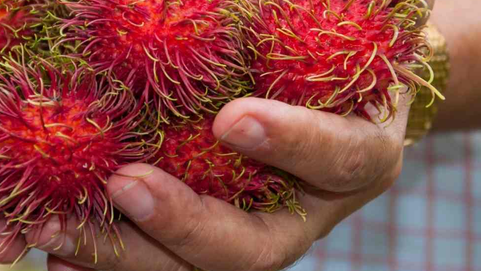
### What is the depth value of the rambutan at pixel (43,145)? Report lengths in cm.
33.7 cm.

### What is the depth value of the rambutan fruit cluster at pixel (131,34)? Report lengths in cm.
34.2 cm.

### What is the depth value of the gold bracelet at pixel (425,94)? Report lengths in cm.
41.4 cm.

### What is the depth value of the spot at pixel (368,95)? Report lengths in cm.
33.9 cm.

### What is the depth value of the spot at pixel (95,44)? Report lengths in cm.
34.9 cm.

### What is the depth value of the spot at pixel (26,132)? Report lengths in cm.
34.0 cm.

